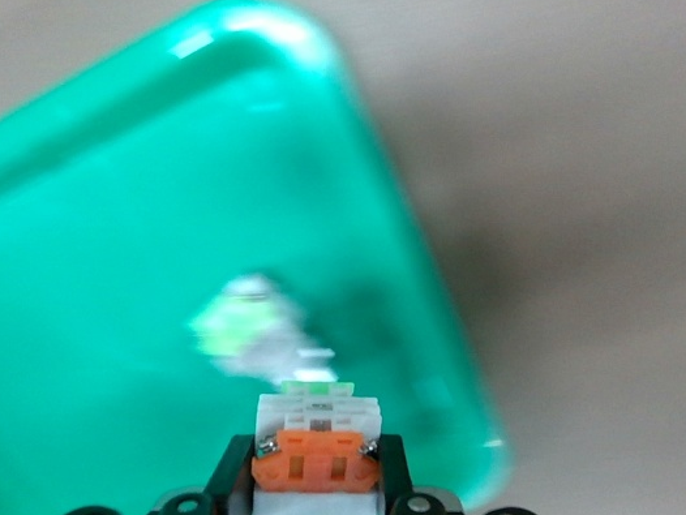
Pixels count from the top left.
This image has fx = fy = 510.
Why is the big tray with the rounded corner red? It's not red, it's green.
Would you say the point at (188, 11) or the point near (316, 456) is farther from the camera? the point at (188, 11)
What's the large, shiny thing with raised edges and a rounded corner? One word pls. Tray
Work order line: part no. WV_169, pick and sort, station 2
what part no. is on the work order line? WV_169
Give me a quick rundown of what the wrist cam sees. A shiny green tray with a rounded corner sits on a plain greyish-brown surface. A blurry white and light-green item lies in the tray, and at the bottom edge the black gripper holds a part with orange, white and green sections. The view of the tray is motion-blurred.
